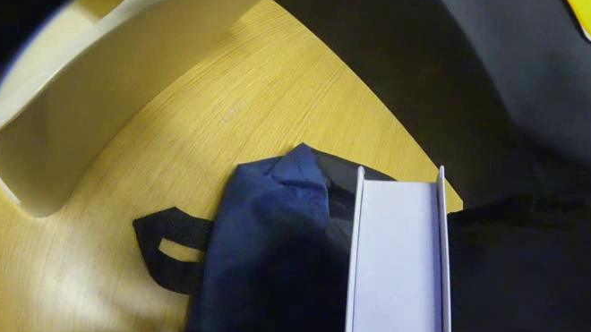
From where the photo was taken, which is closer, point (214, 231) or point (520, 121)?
point (214, 231)

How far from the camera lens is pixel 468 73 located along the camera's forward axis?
0.32 m

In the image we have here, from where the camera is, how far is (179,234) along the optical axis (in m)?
0.19

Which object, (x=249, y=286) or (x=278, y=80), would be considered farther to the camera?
(x=278, y=80)

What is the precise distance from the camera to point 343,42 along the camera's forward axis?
1.240 ft

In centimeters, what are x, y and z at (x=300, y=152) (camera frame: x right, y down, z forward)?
(0.4, -1.4, 25.6)

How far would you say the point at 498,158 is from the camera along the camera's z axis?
1.292ft

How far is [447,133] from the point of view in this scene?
42.1 cm

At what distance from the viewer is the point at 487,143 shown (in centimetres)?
38.6

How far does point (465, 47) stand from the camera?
0.29m

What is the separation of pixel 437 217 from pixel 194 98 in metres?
0.24

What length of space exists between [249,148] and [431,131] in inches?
12.57

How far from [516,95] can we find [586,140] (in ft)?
0.45

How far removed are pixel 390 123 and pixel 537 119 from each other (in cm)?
23.1

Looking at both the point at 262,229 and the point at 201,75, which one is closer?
the point at 262,229

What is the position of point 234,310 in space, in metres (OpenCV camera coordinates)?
(-0.048, 0.100, 0.162)

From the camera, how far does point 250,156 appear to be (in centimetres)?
26.5

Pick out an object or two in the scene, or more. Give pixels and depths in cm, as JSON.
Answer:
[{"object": "book", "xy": [397, 325], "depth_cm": 7.8}]
